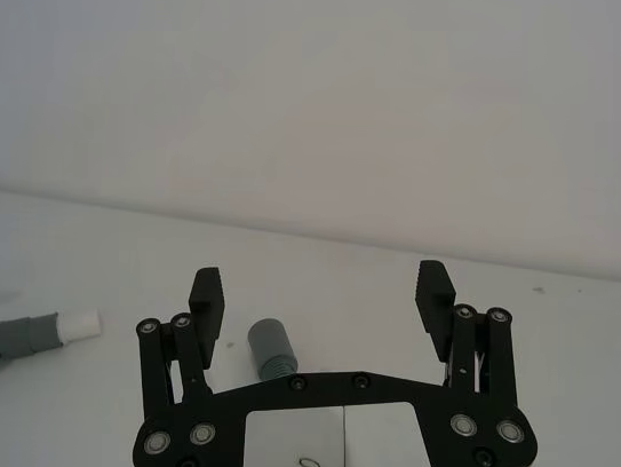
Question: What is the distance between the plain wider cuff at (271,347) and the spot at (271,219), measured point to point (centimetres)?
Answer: About 20.5 centimeters.

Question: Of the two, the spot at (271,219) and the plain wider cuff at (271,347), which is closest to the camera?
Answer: The plain wider cuff at (271,347).

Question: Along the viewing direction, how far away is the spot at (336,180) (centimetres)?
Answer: About 42.9 centimeters.

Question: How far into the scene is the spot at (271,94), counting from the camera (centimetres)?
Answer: About 39.7 centimeters.

